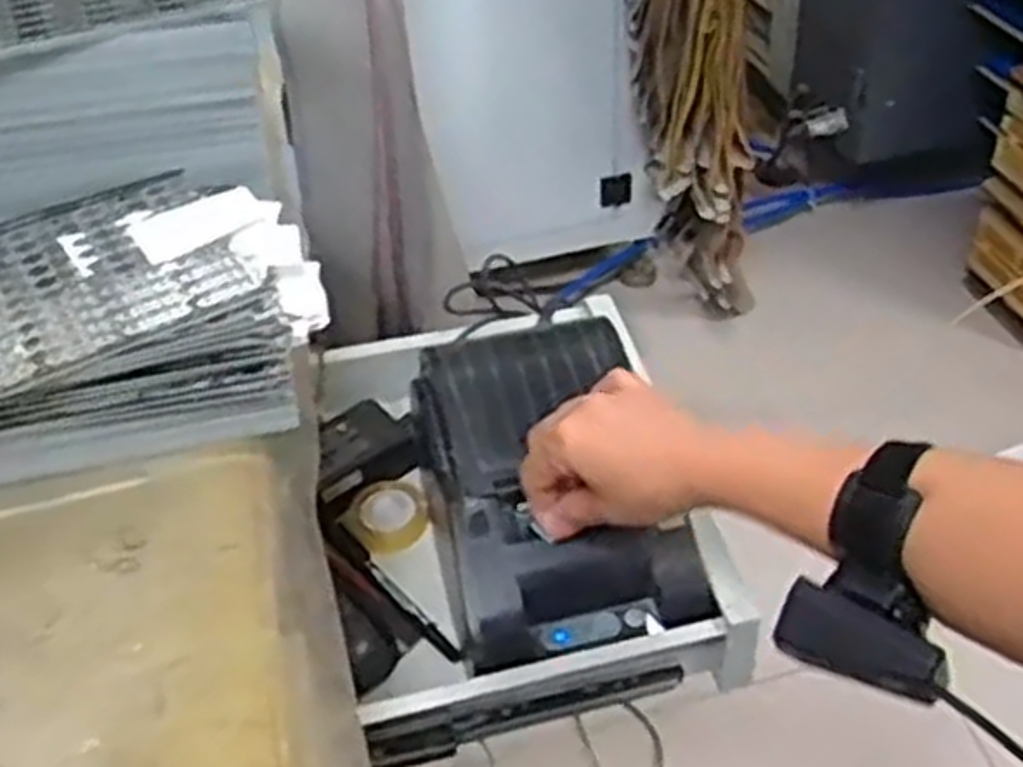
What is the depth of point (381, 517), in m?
0.760
